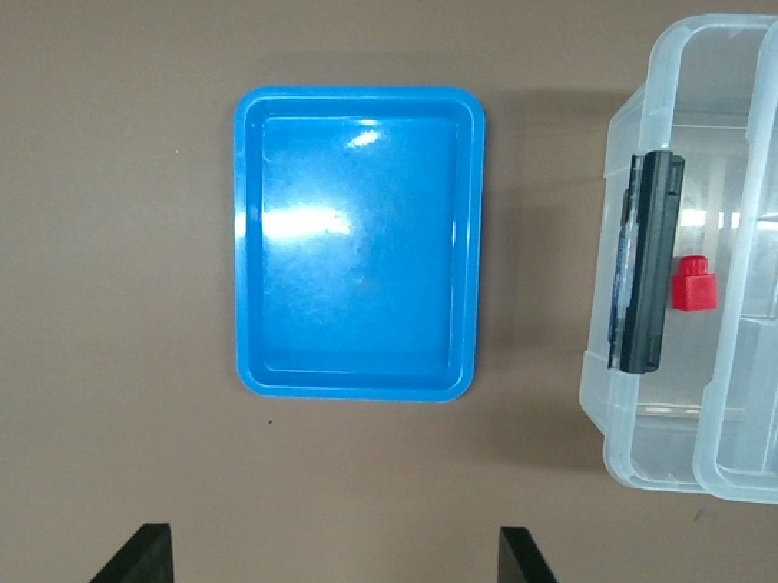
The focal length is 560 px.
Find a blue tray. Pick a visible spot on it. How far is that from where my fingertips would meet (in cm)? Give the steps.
Where the fingertips would meet: at (334, 559), depth ≈ 16.4 cm
Blue tray: at (360, 179), depth ≈ 61.1 cm
Forward = object depth - fingertip depth = 61.1 - 16.4 = 44.7 cm
Right of the fingertips ≈ 0.0 cm
Down from the fingertips ≈ -25.0 cm
Distance = √(forward² + right² + down²) = √(44.7² + 0.0² + (-25.0)²) = 51.2 cm
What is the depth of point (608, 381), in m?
0.524
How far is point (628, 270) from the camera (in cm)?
45.9
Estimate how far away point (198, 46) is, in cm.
59.8
